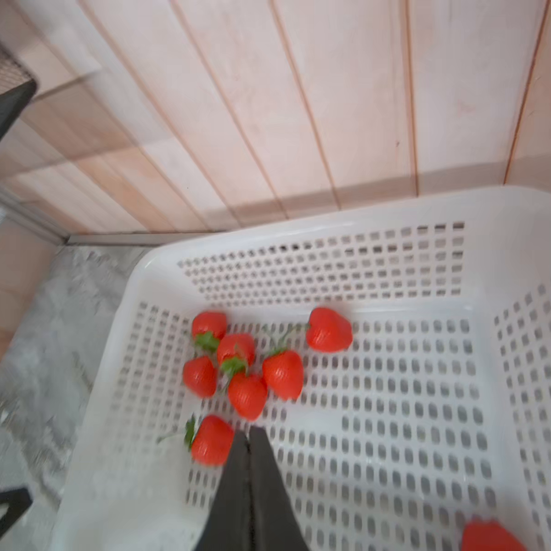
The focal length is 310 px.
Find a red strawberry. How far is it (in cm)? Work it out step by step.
Position in the image: (201, 373)
Edges: (182, 377), (217, 377)
Span in the image = 217 - 182 = 35 px
Real span ≈ 3.6 cm
Depth = focal length * real span / span in the image = 310 * 3.6 / 35 = 31.9 cm
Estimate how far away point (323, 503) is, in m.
0.25
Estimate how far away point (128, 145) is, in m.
0.39
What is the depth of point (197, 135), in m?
0.34
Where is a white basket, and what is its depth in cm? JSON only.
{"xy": [491, 404], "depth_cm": 22.4}
